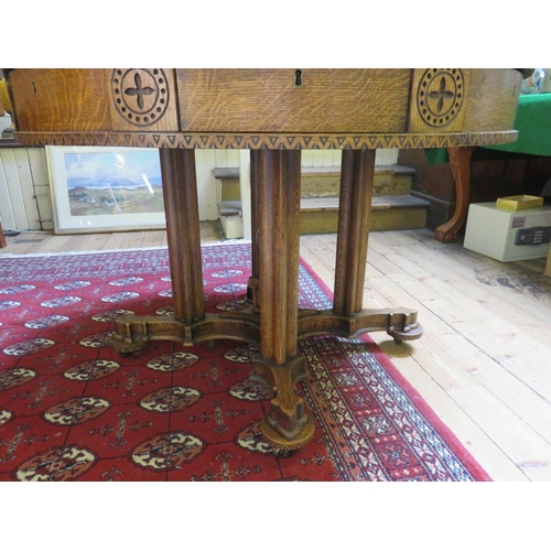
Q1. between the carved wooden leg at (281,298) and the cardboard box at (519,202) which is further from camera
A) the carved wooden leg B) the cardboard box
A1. B

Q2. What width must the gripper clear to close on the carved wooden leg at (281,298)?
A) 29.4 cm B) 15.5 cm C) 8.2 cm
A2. C

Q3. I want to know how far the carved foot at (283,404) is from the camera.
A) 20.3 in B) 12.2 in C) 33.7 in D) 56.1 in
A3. D

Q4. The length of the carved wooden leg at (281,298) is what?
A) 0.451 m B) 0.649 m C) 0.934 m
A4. B

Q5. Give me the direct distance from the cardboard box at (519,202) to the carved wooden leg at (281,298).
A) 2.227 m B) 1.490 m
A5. B

